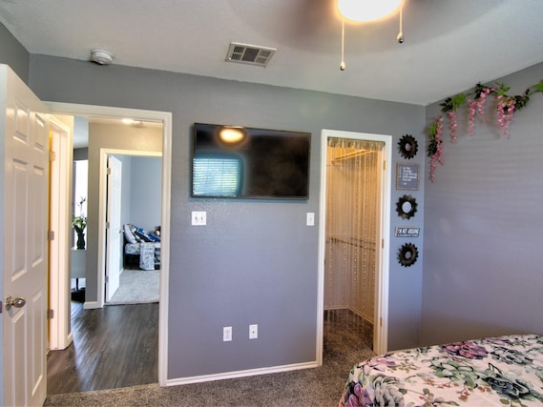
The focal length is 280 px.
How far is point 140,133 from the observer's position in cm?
364

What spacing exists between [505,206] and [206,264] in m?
2.24

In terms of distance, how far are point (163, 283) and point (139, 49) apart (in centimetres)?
164

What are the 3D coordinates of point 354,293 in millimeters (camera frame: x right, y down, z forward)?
(969, 1054, 3370)

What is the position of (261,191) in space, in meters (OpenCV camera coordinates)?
(-0.09, -0.10, 2.28)

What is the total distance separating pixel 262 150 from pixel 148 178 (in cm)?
548

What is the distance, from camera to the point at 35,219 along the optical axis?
1.66m

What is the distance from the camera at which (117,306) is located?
3.69 m

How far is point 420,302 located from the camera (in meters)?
2.80

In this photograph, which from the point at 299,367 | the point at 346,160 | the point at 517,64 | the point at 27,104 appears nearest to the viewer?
the point at 27,104

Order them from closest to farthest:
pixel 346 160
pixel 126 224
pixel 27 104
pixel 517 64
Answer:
pixel 27 104, pixel 517 64, pixel 346 160, pixel 126 224

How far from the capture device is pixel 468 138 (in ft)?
7.78

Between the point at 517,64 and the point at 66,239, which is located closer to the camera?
the point at 517,64

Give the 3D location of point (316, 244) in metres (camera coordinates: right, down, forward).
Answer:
(0.38, 0.36, 2.47)

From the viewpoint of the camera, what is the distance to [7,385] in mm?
1331

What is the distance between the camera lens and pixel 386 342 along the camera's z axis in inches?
107

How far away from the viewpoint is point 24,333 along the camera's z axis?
5.04ft

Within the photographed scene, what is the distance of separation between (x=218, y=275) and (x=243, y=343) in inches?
23.9

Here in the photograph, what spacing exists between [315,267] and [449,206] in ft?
4.23

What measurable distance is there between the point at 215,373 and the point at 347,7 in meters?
2.53

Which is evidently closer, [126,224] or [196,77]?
[196,77]

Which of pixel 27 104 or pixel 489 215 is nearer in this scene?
pixel 27 104

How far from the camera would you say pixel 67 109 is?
6.38ft
